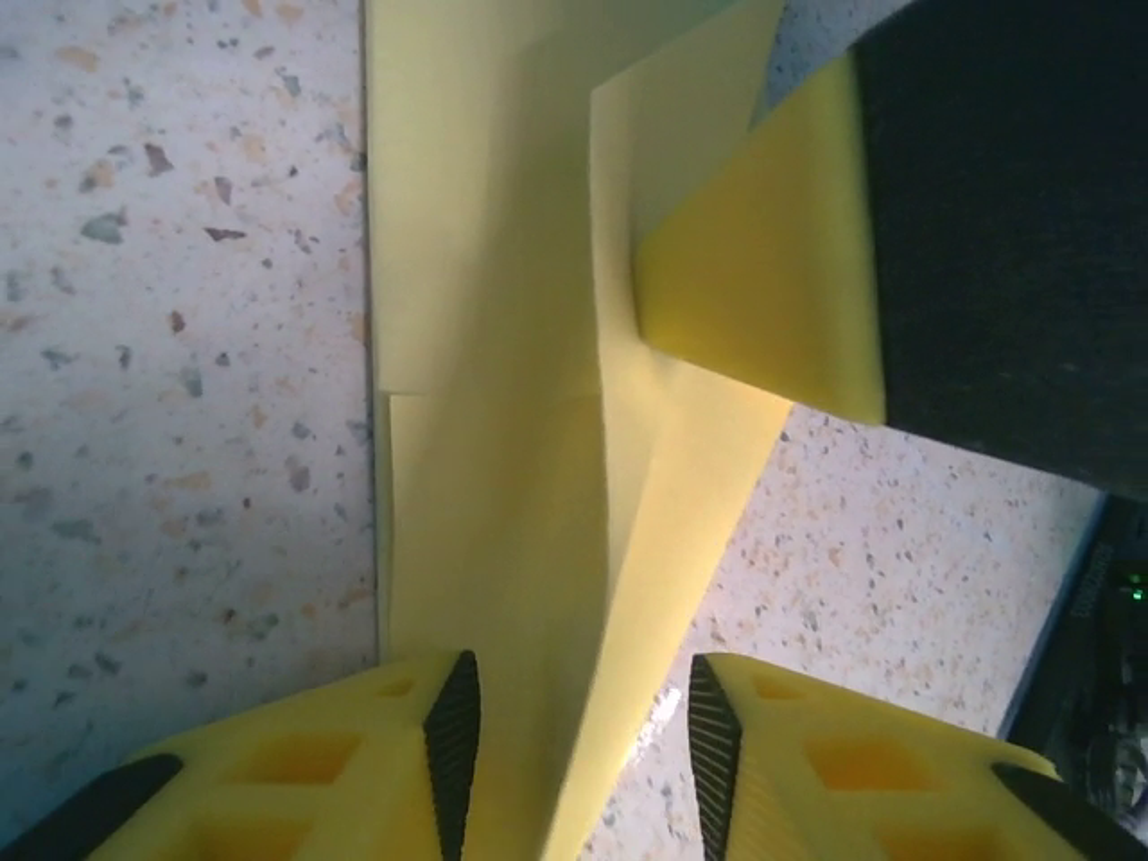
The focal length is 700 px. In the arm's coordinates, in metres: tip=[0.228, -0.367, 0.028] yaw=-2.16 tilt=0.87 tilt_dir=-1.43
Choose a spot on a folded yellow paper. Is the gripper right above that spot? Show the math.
Folded yellow paper: pixel (521, 449)
Spot straight below the gripper: (516, 662)
Error right in the image ≈ 0.000 m
Error up in the image ≈ 0.032 m
Image right, in the arm's axes = (cos(yaw), sin(yaw)) = (cos(-2.16), sin(-2.16)) = (-0.556, -0.831)
Image up, in the arm's axes = (-sin(yaw), cos(yaw)) = (0.831, -0.556)
Move = error right * image right + error up * image up = 0.000 * (-0.556, -0.831) + 0.032 * (0.831, -0.556) = (0.027, -0.018) m
Goal = tip + move = (0.228, -0.367) + (0.027, -0.018) = (0.255, -0.385) m
Distance to move = sqrt(0.027^2 + (-0.018)^2) = 0.032 m
Lined up (within 0.02 m)? 0.032 >= 0.02, so no
